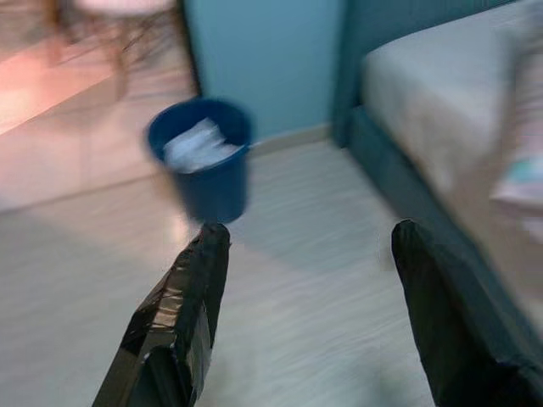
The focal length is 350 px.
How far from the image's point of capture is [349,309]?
2.831 feet

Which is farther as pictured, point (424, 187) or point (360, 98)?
point (360, 98)

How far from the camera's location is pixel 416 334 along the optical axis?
0.086 metres

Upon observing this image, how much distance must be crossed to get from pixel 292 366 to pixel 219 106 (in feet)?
2.298

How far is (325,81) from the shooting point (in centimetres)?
106.8

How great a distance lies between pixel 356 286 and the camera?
0.893 metres

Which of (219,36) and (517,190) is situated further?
(219,36)

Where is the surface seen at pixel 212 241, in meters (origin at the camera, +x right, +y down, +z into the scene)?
(-0.016, 0.010, 0.091)

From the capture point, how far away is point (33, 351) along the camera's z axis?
83.9 centimetres

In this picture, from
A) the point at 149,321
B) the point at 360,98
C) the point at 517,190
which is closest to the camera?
the point at 149,321

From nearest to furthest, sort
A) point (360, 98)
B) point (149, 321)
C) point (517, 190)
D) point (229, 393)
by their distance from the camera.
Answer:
point (149, 321) → point (517, 190) → point (229, 393) → point (360, 98)

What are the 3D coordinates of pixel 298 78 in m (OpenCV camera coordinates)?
(0.072, -0.371, 1.029)

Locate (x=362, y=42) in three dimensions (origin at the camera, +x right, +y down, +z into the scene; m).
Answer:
(0.232, -0.419, 0.902)

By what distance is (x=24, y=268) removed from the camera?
0.974 meters

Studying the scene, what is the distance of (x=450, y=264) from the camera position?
3.07 inches

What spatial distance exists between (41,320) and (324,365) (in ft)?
2.362

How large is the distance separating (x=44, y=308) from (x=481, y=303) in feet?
3.540

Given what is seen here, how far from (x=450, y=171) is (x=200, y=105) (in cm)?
65.7

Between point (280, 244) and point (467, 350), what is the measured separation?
91.9 centimetres

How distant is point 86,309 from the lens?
0.888 metres

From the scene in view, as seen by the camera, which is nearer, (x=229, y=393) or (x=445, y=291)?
(x=445, y=291)

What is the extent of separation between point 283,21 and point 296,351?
0.823m

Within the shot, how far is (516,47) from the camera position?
84.5cm
